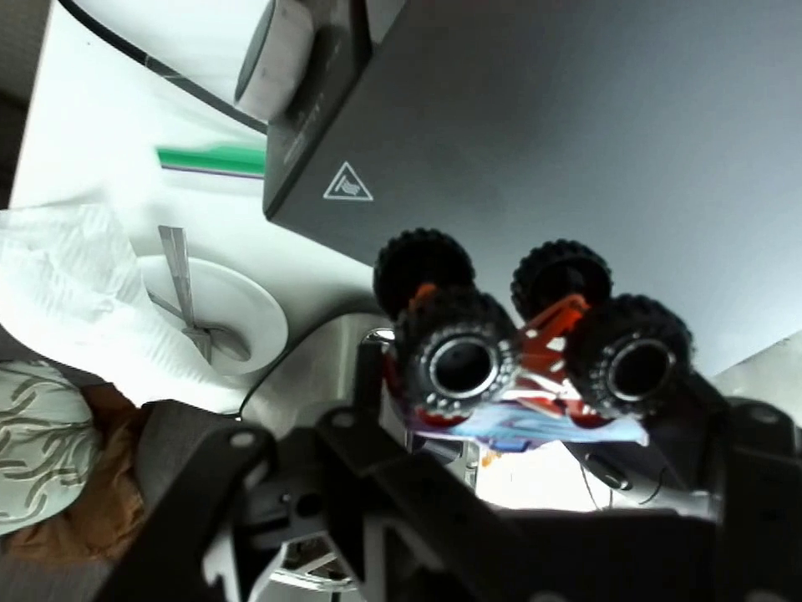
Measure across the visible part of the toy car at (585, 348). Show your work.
Actual span ≈ 6.7 cm
Opposite edges: (394, 334), (689, 357)
Apparent span = √((689 − 394)² + (357 − 334)²) = 296 px
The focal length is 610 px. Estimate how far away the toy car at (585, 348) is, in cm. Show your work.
Distance = focal length × actual span ÷ apparent span = 610 × 6.7 ÷ 296 = 13.8 cm
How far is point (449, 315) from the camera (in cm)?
13.2
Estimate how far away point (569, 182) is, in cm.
19.6
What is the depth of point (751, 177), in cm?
19.2
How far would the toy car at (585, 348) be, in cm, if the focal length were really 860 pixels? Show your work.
Distance = focal length × actual span ÷ apparent span = 860 × 6.7 ÷ 296 = 19.5 cm
